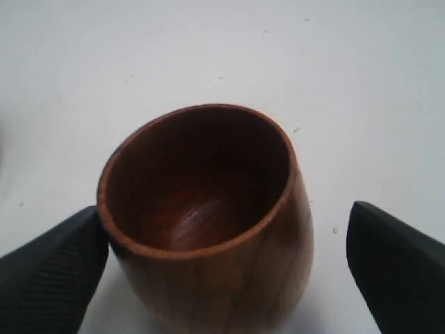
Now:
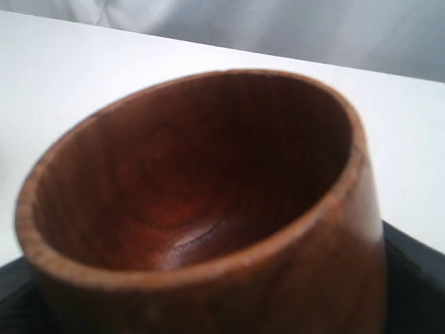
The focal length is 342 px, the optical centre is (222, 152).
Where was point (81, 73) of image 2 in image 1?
[56, 36]
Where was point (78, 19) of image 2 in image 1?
out of view
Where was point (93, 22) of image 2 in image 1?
out of view
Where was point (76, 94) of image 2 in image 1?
[57, 56]
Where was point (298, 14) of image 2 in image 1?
out of view
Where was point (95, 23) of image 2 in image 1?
out of view
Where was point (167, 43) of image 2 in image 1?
out of view
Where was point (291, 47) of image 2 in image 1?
out of view
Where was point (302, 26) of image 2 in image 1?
out of view
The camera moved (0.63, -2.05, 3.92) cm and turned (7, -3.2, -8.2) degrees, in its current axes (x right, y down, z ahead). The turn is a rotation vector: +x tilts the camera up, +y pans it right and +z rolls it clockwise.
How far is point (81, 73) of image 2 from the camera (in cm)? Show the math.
In image 1: (56, 36)
Lens distortion: small
With the camera's turn undone = (56, 36) rotated by (-7, 3.2, 8.2) degrees = (98, 63)
Shift in x = 98 − 81 = 17 px
Pixels from centre = 98 − 222 = -124 px
Depth = (focal length × move right − pixels from centre × move ahead) / shift = (342 × 0.63 − (-124) × 3.92) / 17 = (215.46 − (-486.08)) / 17 = 701.54 / 17 = 41.3 cm
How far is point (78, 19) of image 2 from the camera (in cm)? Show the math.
In image 1: out of view, so can't triangulate
Depth by eye ≈ 83.7 cm
